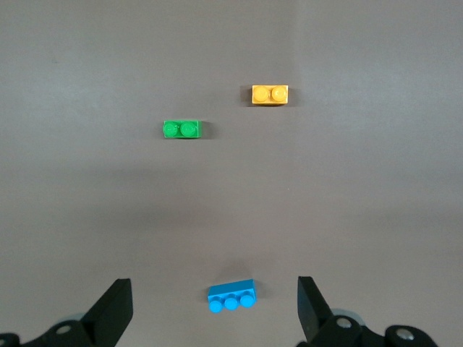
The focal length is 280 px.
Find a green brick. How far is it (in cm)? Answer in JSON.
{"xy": [176, 129], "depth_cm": 49.1}
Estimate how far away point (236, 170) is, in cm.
55.3
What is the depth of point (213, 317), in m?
0.610
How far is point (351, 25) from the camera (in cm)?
49.8
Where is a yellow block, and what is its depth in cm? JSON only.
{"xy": [264, 94], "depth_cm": 48.5}
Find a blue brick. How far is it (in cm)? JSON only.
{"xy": [234, 294], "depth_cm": 55.3}
